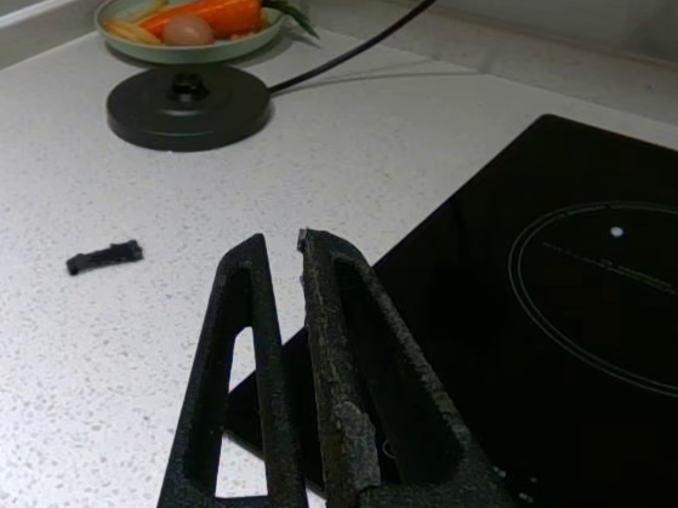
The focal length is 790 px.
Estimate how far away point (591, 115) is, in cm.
64.7
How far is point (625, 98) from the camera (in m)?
0.650
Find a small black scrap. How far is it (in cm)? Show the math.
Location: (121, 254)
Edge pixels: (67, 266), (140, 249)
Span in pixels = sqrt((140 - 67)^2 + (266 - 249)^2) = 75 px
True span: about 4.9 cm
Depth = focal length * true span / span in pixels = 790 * 4.9 / 75 = 51.6 cm
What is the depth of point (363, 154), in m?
0.616
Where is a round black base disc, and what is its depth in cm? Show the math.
Location: (187, 108)
Edge pixels: (107, 108), (268, 108)
Span in pixels = 268 - 107 = 161 px
True span: about 13.7 cm
Depth = focal length * true span / span in pixels = 790 * 13.7 / 161 = 67.2 cm
